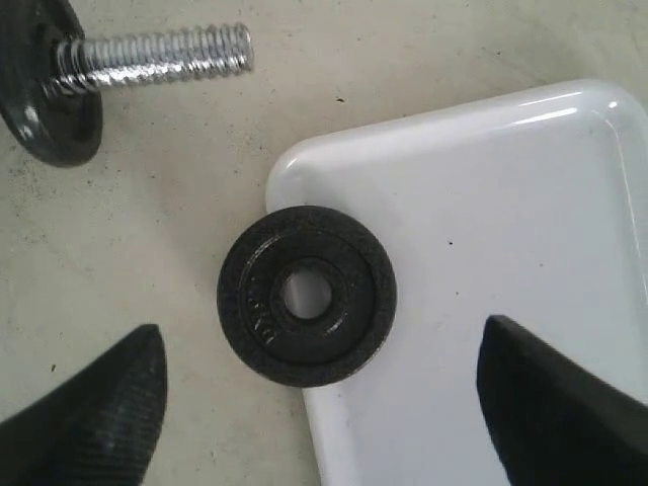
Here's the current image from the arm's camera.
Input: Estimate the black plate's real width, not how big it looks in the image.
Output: 0.089 metres.
